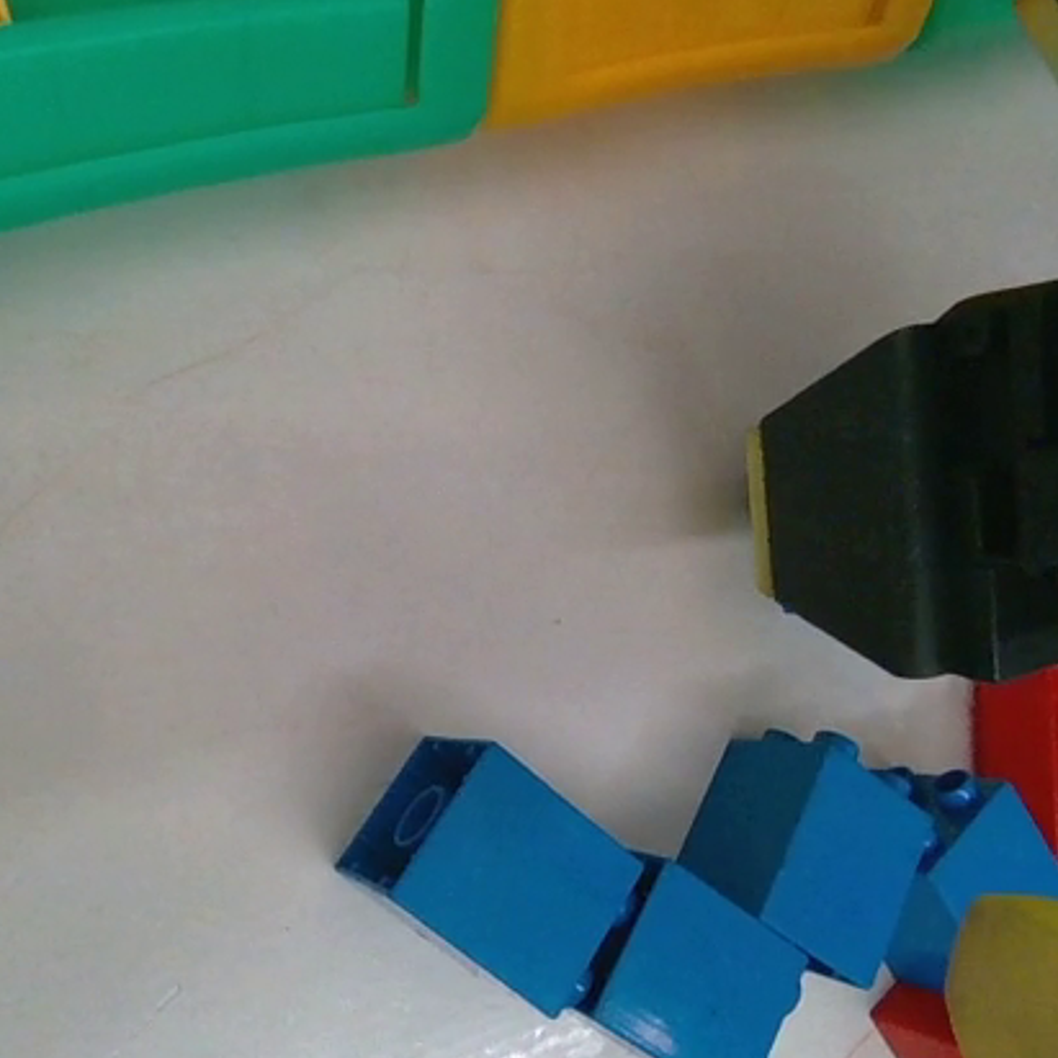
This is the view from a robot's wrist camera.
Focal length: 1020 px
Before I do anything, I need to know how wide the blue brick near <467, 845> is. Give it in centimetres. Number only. 3.1
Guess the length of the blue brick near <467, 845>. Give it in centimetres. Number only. 4.8
